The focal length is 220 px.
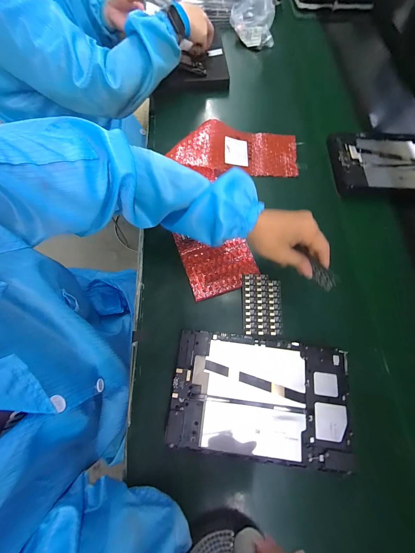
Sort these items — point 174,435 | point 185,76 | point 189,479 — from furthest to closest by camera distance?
1. point 185,76
2. point 189,479
3. point 174,435

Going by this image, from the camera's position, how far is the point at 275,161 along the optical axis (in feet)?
1.510

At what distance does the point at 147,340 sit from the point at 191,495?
0.724 ft

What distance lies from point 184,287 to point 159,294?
1.70 inches

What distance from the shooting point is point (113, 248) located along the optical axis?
1.077 meters

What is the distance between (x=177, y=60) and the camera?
45.6 centimetres

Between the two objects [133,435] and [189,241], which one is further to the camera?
[189,241]

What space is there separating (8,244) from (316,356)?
378 millimetres

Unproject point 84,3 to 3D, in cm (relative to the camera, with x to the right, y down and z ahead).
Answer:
(-30.3, -67.2, 53.3)

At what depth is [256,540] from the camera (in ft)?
0.628

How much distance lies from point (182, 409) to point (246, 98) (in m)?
0.855

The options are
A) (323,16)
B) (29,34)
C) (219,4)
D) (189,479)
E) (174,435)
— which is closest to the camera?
(174,435)

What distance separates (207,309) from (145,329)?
10.6cm

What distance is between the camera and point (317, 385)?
0.983ft

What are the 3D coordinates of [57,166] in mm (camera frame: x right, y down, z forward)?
(-152, -112, 220)

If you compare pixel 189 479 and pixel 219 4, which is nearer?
pixel 189 479

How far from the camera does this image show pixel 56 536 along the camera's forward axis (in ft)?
0.772

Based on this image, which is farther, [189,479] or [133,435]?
[189,479]

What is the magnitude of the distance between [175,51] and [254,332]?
57.4cm

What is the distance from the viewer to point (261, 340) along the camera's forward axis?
321 mm

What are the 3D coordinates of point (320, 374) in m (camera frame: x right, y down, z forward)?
(0.159, 0.139, 0.306)

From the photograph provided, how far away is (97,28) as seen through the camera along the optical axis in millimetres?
546

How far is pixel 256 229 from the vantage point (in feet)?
0.921
